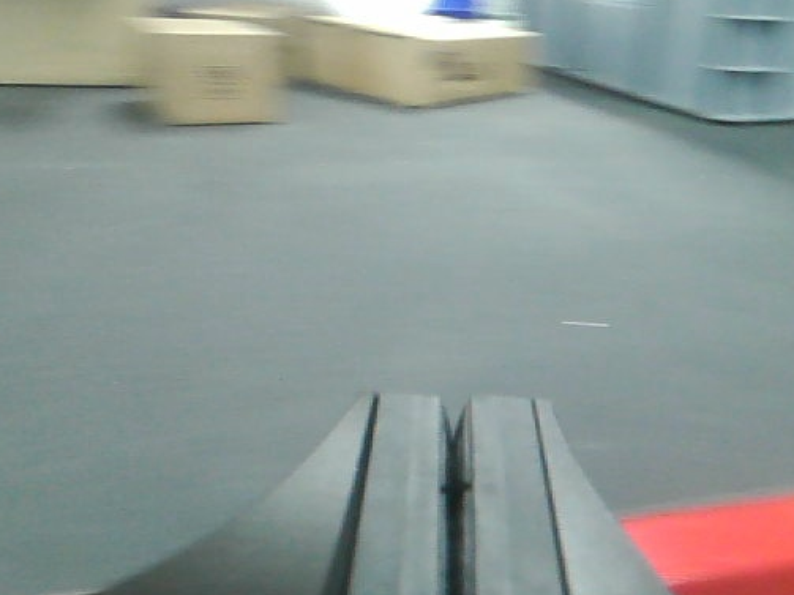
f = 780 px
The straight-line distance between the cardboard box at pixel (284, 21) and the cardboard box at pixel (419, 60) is 6.8 inches.
